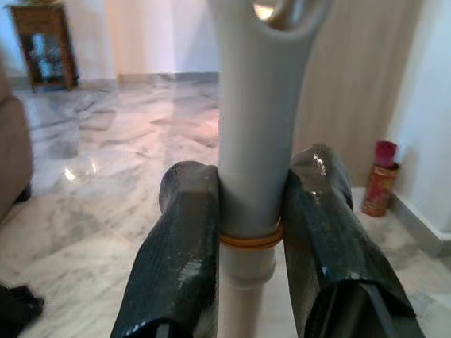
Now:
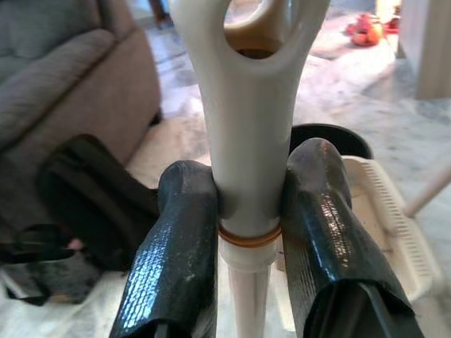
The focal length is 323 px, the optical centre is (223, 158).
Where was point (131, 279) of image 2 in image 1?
on the gripper
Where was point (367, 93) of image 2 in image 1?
hidden
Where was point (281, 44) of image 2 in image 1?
moved
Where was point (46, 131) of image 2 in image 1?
out of view
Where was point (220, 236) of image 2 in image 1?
on the gripper
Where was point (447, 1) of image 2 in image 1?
[301, 117]
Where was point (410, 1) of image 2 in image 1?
hidden
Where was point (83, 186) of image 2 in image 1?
out of view
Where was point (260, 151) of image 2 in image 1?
moved
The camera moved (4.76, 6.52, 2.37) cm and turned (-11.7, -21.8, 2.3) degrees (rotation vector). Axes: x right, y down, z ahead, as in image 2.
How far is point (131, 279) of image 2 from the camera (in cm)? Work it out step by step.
Match in image 1: it moves with the camera, so can't triangulate
Estimated depth: about 6.5 cm
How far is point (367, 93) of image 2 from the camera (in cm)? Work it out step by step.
Match in image 1: hidden, so can't triangulate
Estimated depth: about 132.5 cm
